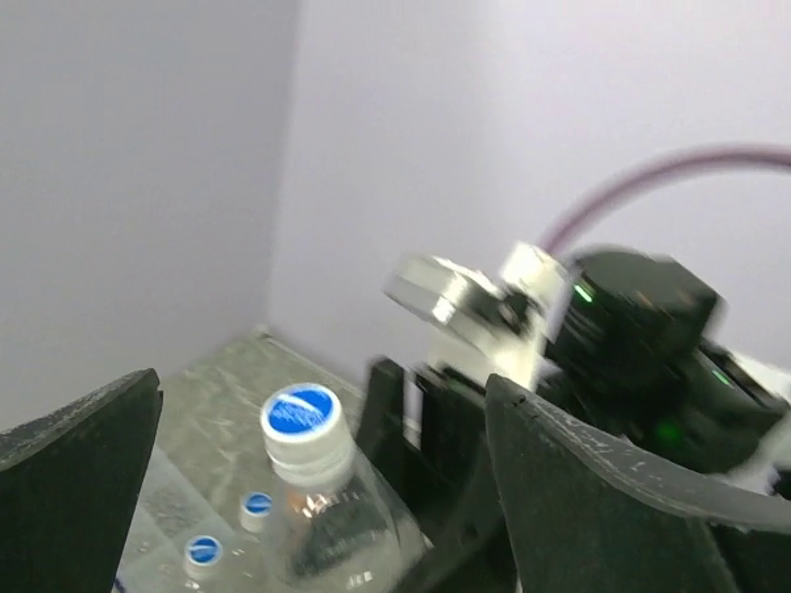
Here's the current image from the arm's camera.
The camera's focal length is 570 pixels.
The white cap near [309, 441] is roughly 0.030 m across.
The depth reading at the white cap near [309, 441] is 0.195 m.
